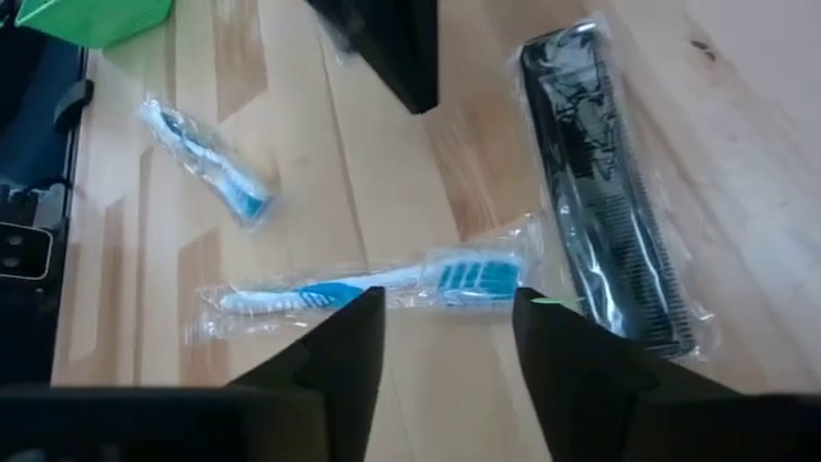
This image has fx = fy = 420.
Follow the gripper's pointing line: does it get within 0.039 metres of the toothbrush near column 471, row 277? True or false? true
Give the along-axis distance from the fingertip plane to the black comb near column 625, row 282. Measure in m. 0.022 metres
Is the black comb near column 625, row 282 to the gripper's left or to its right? right
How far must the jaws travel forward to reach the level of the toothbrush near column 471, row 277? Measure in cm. 3.9 centimetres
